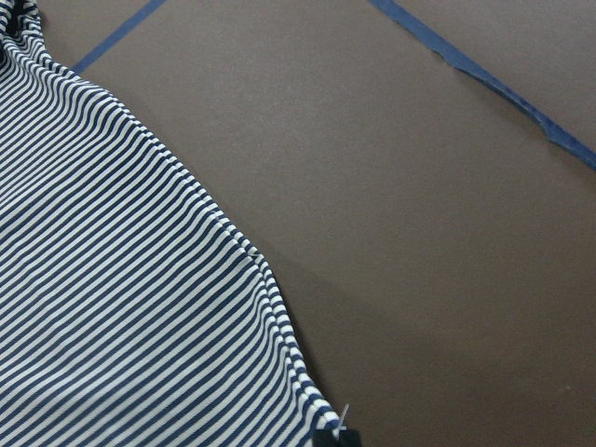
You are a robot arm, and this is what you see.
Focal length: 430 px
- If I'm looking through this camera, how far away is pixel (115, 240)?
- 0.257 m.
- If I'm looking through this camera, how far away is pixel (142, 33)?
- 0.306 m.
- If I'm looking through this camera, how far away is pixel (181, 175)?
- 0.254 m.
